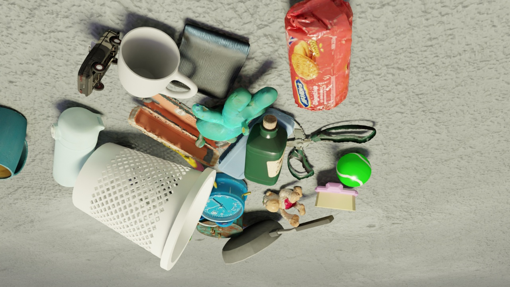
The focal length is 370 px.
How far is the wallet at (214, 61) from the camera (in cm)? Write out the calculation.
Edge pixels: (178, 46), (242, 68)
Physical span across the view ≈ 9.2 cm
Span in pixels = √((242 − 178)² + (68 − 46)²) = 68 px
Depth = focal length × physical span / span in pixels = 370 × 9.2 / 68 = 50.1 cm
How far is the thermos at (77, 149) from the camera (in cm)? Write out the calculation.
Edge pixels: (88, 110), (56, 181)
Physical span across the view ≈ 14.2 cm
Span in pixels = √((88 − 56)² + (181 − 110)²) = 78 px
Depth = focal length × physical span / span in pixels = 370 × 14.2 / 78 = 67.4 cm
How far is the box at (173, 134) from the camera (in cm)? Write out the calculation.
Edge pixels: (133, 108), (219, 157)
Physical span across the view ≈ 17.0 cm
Span in pixels = √((219 − 133)² + (157 − 108)²) = 99 px
Depth = focal length × physical span / span in pixels = 370 × 17.0 / 99 = 63.5 cm
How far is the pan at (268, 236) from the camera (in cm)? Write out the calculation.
Edge pixels: (224, 262), (333, 215)
Physical span across the view ≈ 29.1 cm
Span in pixels = √((333 − 224)² + (262 − 215)²) = 119 px
Depth = focal length × physical span / span in pixels = 370 × 29.1 / 119 = 90.5 cm
